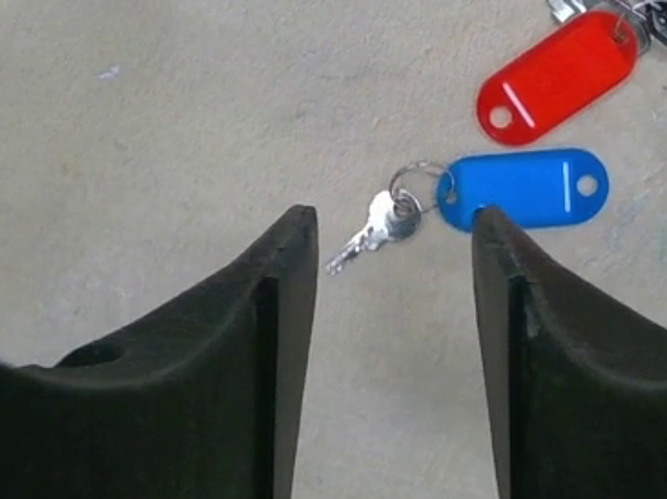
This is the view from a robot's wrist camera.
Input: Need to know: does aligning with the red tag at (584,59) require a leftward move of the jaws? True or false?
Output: False.
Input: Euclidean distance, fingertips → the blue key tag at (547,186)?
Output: 6.8 centimeters.
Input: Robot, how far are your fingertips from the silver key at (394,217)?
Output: 5.4 centimeters.
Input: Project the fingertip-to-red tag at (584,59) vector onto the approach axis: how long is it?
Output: 6.0 centimeters.
